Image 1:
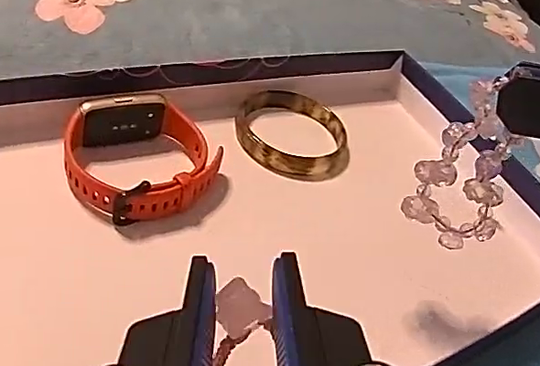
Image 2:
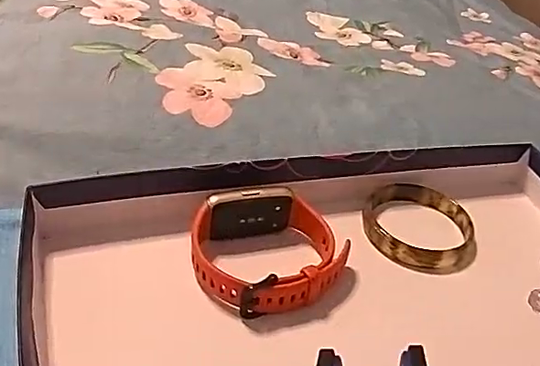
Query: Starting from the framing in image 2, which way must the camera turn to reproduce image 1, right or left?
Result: Right.
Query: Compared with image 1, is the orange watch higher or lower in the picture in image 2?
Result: Lower.
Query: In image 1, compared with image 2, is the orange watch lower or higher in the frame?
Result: Higher.
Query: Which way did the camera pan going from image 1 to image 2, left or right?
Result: Left.
